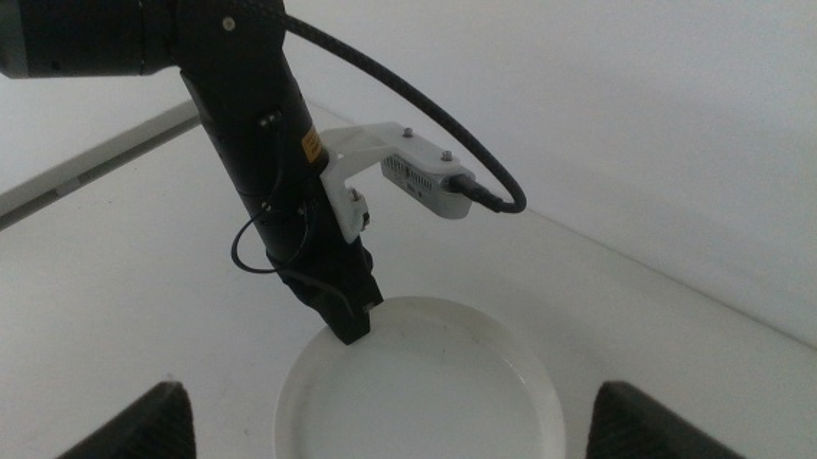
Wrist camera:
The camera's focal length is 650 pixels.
<question>Are my finger tips less than 20 centimetres off from the white bowl seen at <422, 419>? (Y/N)</question>
<answer>N</answer>
